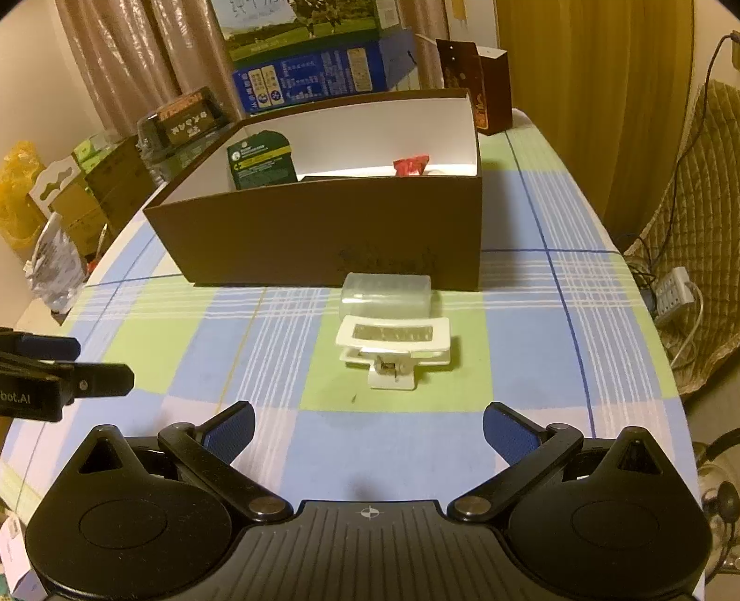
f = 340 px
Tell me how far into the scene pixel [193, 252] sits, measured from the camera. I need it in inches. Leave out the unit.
13.7

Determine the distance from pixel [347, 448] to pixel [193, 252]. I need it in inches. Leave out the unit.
10.4

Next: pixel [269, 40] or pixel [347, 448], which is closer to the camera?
pixel [347, 448]

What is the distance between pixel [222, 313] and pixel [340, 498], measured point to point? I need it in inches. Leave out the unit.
9.2

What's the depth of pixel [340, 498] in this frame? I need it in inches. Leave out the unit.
8.0

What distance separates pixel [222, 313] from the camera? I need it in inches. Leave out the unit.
13.9

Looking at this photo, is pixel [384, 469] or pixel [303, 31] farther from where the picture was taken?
pixel [303, 31]

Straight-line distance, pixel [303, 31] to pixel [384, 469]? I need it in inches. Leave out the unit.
22.5

